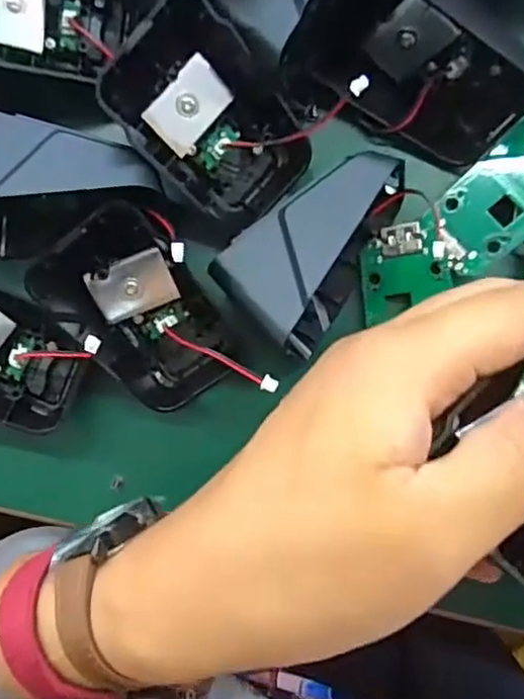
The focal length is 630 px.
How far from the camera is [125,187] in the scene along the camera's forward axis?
0.196m

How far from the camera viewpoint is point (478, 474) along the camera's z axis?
0.438ft

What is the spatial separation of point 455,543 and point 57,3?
22.1cm

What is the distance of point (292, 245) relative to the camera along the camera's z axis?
0.634 ft

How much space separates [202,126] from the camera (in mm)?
213

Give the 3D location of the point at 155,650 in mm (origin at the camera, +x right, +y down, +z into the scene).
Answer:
(-25, 72, 145)

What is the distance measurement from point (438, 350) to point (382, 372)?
0.045 feet

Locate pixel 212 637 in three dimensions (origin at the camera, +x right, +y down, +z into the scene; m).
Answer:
(-0.011, 0.066, 0.141)

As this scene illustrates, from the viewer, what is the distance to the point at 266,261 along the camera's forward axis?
0.643ft

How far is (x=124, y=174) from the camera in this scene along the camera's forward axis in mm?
198

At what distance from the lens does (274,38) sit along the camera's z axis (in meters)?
0.190

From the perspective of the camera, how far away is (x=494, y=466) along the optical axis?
0.135 meters

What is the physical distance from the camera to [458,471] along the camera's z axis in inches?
5.26

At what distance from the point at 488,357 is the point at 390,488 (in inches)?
1.66

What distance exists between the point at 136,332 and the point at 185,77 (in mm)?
86

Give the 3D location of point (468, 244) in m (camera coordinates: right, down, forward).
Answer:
(0.070, -0.035, 0.219)
